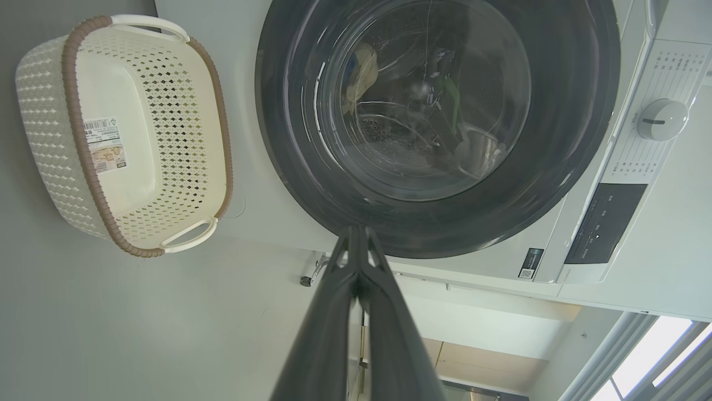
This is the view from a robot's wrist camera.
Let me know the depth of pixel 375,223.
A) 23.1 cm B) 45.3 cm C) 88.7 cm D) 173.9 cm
B) 45.3 cm
